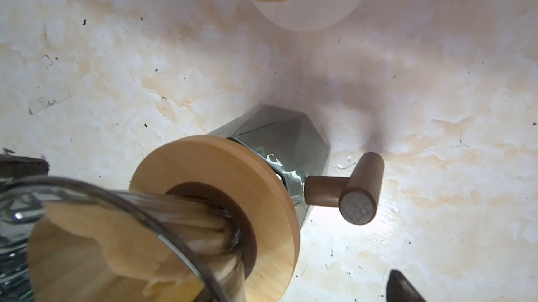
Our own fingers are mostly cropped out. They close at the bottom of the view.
[request] how far left right up down to get on the round wooden collar at pixel 222,167
[reply] Shift it 39 millimetres left and 19 millimetres up.
[request] Distance between end-effector fingertips and the dark wooden handle at pixel 355,195?
[reply] Around 49 millimetres to the dark wooden handle at pixel 355,195.
[request] Would the round wooden collar at pixel 222,167 remain out ahead of the end effector after it moves 21 millimetres forward?
[reply] yep
